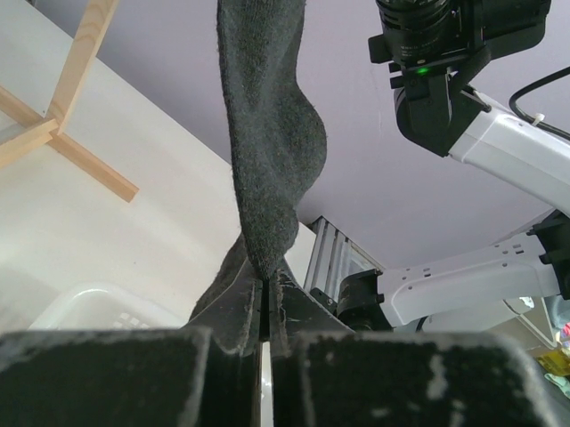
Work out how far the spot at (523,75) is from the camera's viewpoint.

24.9in

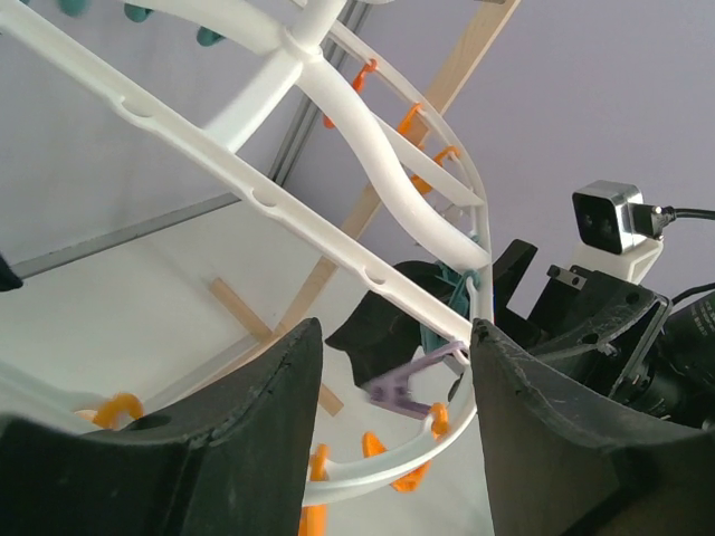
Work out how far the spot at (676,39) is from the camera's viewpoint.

22.2in

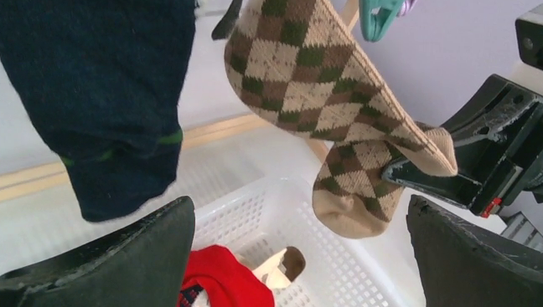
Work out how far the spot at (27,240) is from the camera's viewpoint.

17.1in

